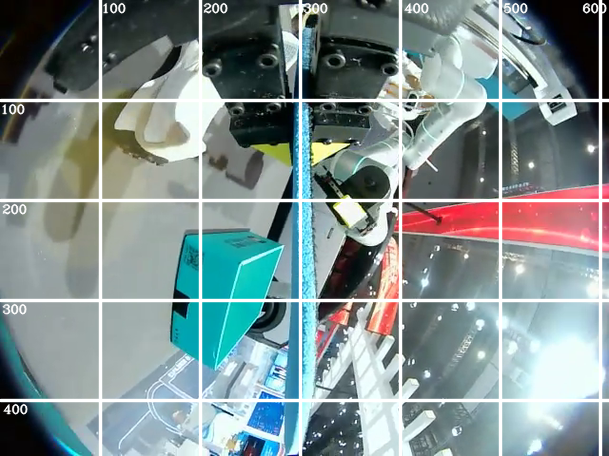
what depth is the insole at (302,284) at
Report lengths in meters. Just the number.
0.06
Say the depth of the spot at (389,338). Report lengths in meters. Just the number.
5.67
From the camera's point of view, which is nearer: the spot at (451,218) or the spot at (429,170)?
spot at (451,218)
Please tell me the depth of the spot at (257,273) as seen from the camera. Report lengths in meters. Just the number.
0.72
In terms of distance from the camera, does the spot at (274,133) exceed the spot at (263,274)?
No
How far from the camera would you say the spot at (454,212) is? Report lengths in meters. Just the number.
5.03
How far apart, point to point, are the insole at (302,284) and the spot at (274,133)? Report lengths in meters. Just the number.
0.06
